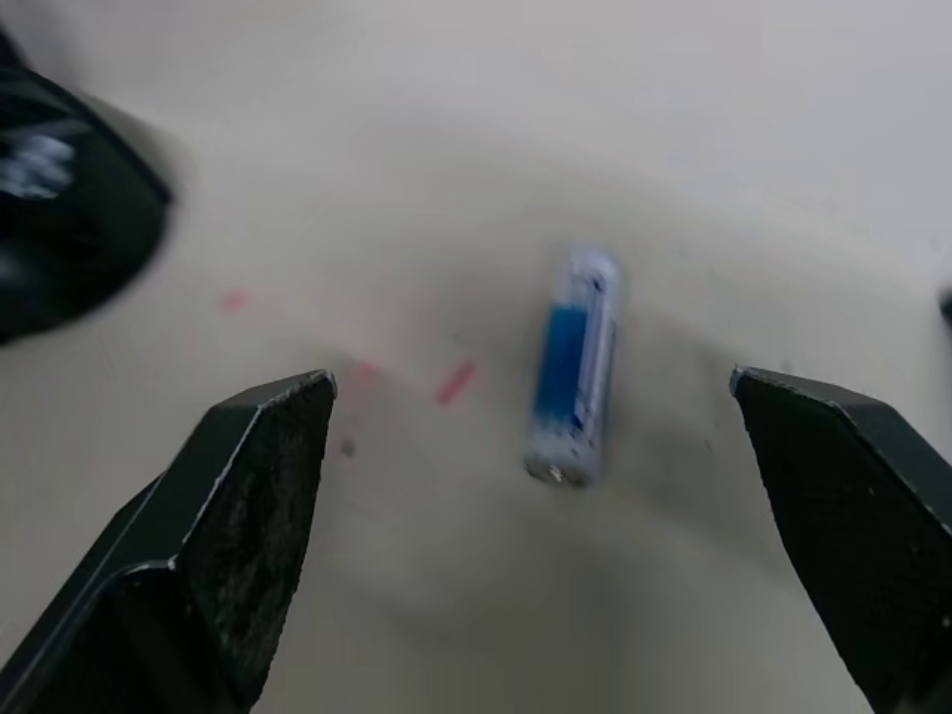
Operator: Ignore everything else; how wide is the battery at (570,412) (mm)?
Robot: 14 mm.
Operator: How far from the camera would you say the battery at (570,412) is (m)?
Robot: 0.112 m.
